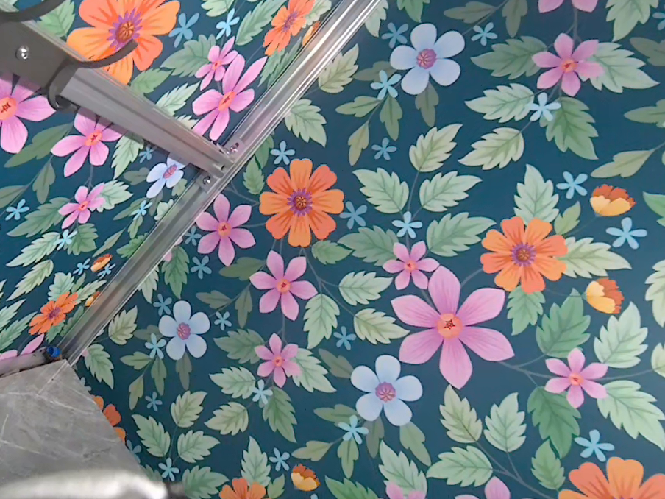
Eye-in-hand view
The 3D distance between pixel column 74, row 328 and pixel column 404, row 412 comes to 52 cm.
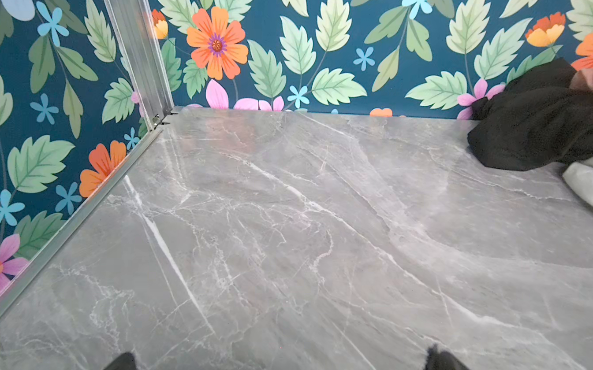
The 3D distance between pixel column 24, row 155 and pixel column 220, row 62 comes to 26 cm.
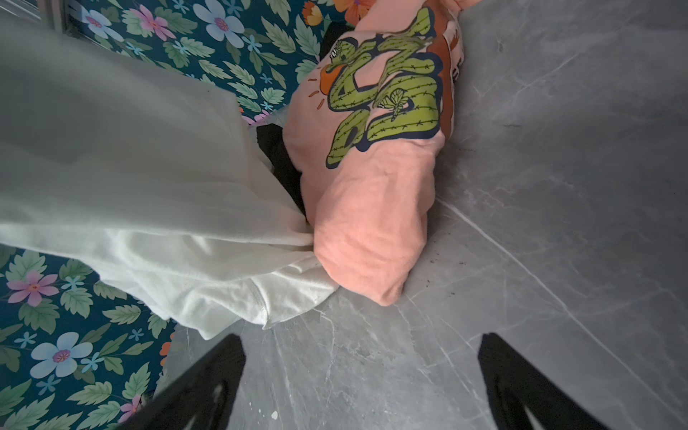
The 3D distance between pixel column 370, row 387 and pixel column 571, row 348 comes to 17 cm.
